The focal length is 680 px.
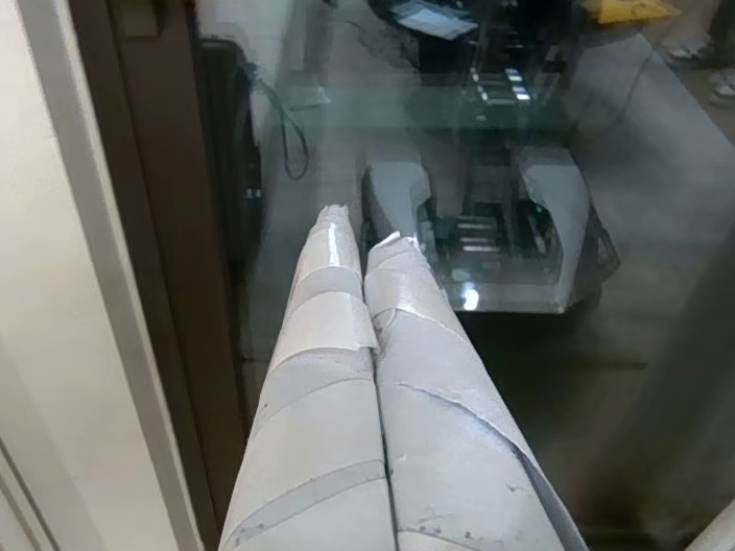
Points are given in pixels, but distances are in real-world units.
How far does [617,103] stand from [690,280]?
0.270 metres

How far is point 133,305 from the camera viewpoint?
2.590 feet

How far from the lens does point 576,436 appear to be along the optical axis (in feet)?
3.454

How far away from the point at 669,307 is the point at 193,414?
0.649 m

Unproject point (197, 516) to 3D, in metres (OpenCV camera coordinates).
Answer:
(-0.296, 0.420, 1.130)

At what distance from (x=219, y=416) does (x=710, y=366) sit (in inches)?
26.61

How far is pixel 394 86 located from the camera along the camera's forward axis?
0.658 m

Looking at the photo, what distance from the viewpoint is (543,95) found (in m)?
0.667

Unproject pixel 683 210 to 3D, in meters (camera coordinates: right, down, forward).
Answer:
(0.331, -0.067, 0.757)

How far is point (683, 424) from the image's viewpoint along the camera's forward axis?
1033 mm

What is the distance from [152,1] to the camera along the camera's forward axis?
57.7 centimetres

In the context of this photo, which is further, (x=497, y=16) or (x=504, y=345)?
(x=504, y=345)

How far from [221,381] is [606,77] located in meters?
0.592

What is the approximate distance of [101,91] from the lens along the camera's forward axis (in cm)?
62.4

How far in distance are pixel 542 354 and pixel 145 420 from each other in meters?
0.530

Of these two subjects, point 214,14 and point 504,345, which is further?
point 504,345

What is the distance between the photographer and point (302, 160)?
0.705 meters

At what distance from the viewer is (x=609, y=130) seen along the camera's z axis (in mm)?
695

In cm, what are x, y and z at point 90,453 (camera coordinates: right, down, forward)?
(-37.3, 24.0, 86.3)

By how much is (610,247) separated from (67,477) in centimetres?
76.5
